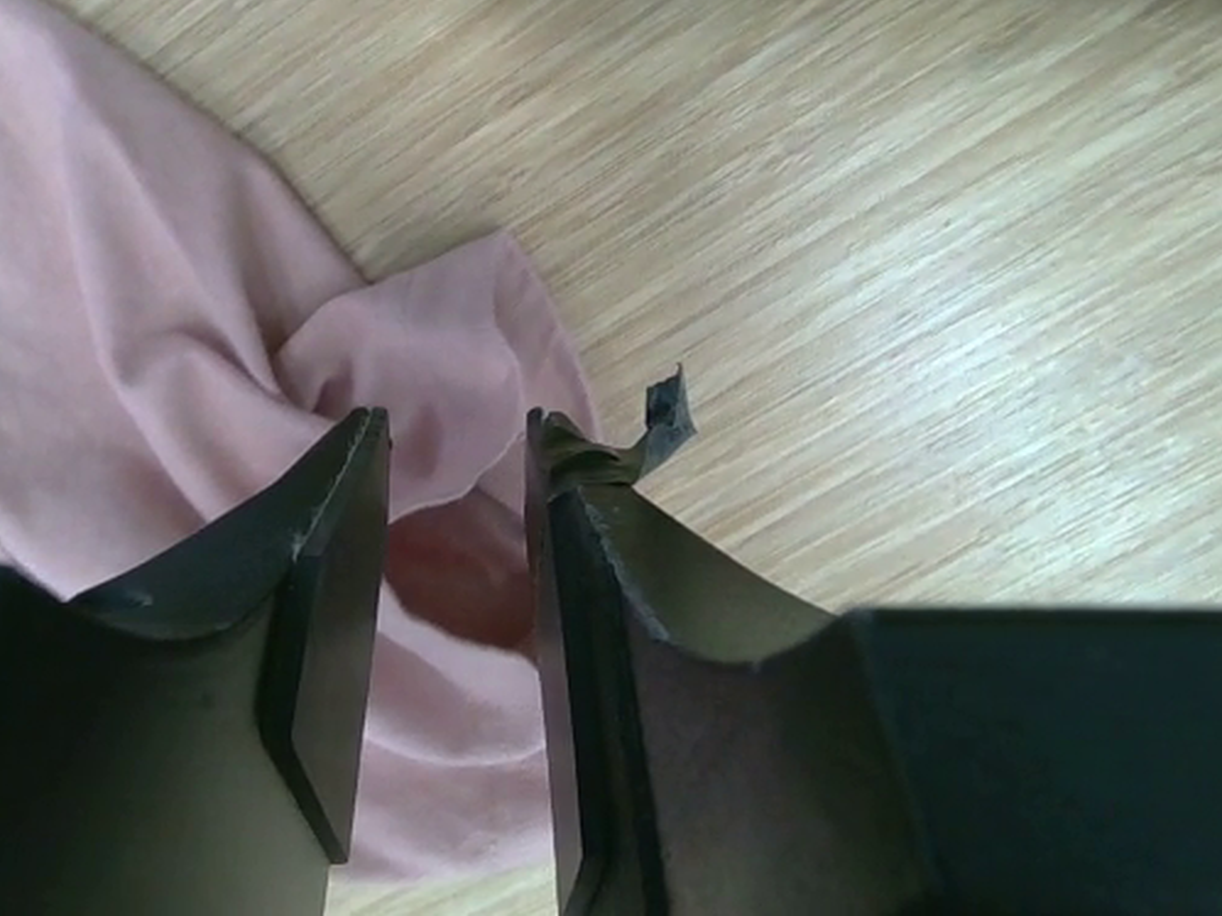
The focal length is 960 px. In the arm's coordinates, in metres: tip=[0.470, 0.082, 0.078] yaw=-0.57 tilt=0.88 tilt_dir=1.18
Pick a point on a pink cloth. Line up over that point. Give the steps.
Pink cloth: pixel (13, 314)
Where the gripper would land: (495, 418)
Error right in the image ~ -0.107 m
Error up in the image ~ 0.018 m
Image right, in the arm's axes = (cos(yaw), sin(yaw)) = (cos(-0.57), sin(-0.57)) = (0.842, -0.540)
Image up, in the arm's axes = (-sin(yaw), cos(yaw)) = (0.540, 0.842)
Move = error right * image right + error up * image up = -0.107 * (0.842, -0.540) + 0.018 * (0.540, 0.842) = (-0.080, 0.073) m
Goal = tip + move = (0.470, 0.082) + (-0.080, 0.073) = (0.390, 0.155) m
Length of the move = sqrt((-0.080)**2 + 0.073**2) = 0.108 m
Lined up already (within 0.02 m)? 0.108 >= 0.02, so no
